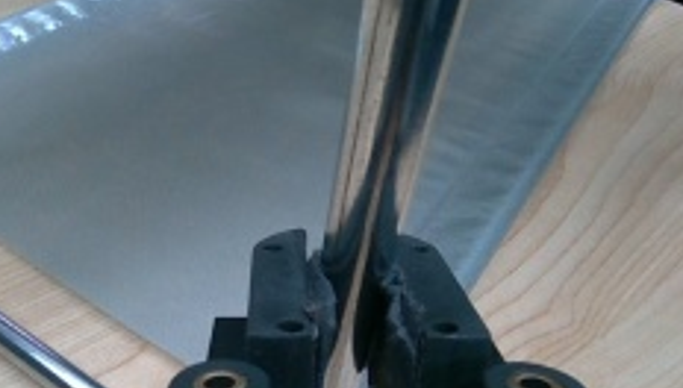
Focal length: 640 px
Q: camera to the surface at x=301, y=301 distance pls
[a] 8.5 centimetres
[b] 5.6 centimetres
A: a
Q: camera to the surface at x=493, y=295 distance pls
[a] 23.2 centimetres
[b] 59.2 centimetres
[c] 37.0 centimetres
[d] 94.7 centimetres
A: a
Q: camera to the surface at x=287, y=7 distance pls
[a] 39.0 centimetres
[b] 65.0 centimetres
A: a
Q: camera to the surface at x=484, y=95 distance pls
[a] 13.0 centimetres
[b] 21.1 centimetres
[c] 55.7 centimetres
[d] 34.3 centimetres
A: d
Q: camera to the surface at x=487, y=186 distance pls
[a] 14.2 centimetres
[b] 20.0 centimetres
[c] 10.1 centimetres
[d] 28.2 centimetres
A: d
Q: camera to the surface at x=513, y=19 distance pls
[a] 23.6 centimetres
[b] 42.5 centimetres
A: b
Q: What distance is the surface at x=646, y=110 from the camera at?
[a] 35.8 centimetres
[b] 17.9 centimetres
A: a
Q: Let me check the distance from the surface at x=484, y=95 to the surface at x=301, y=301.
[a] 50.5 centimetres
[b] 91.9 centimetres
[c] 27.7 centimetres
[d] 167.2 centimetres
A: c
